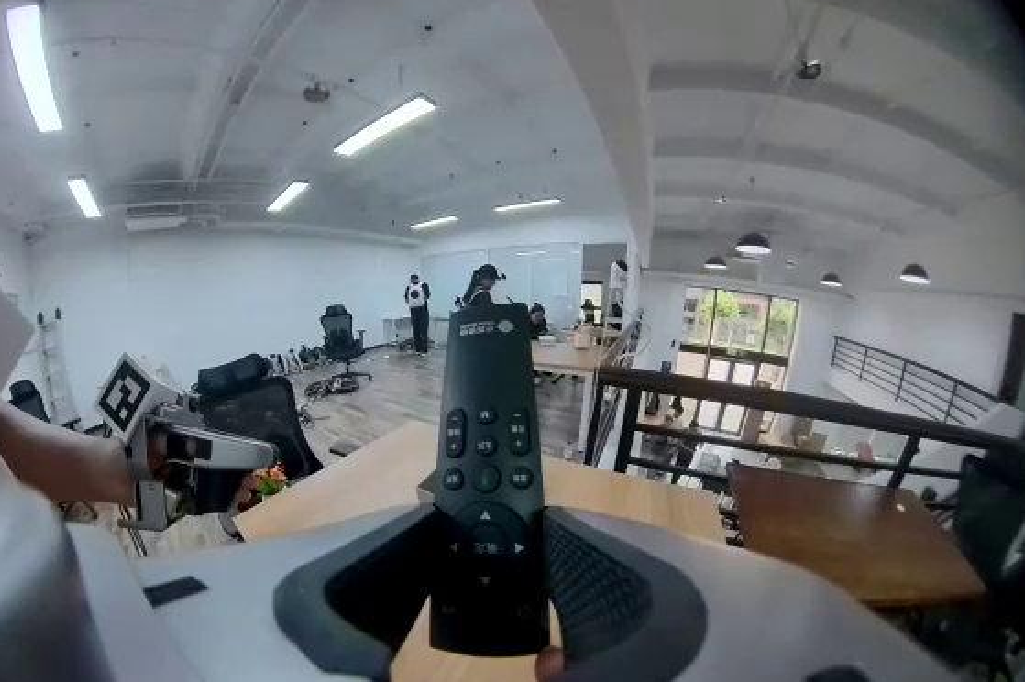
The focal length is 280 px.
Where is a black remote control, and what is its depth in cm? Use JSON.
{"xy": [488, 604], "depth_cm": 8.5}
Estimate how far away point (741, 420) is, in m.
5.089
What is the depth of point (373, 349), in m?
5.957
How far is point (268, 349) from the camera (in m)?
4.172
